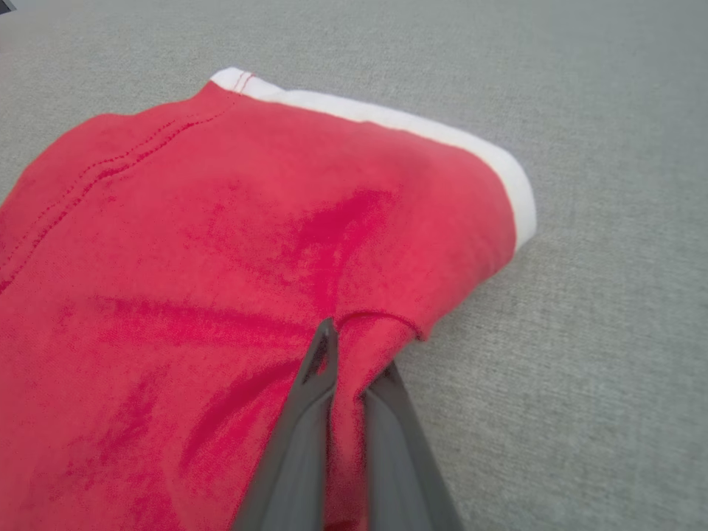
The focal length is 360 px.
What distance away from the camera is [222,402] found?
0.355 ft

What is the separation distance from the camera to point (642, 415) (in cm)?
9.3

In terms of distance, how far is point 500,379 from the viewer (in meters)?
0.10

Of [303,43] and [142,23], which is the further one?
[142,23]

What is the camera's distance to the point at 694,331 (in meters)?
0.10

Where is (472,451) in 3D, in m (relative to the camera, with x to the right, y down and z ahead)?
(0.032, 0.051, 0.095)

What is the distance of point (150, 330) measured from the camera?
127mm

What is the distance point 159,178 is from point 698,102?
0.745ft

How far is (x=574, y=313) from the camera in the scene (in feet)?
0.36

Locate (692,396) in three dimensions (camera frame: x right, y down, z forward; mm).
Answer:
(91, 35, 94)

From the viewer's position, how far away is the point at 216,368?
0.378ft

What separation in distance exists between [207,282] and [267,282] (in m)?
0.02

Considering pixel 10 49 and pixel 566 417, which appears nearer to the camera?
pixel 566 417

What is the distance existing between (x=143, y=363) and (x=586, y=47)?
241mm

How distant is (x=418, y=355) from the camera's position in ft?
0.37

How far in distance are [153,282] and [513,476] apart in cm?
13.1

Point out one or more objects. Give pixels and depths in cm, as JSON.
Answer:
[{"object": "garment", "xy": [225, 243], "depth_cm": 13.0}]

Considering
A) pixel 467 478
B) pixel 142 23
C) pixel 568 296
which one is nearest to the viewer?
pixel 467 478
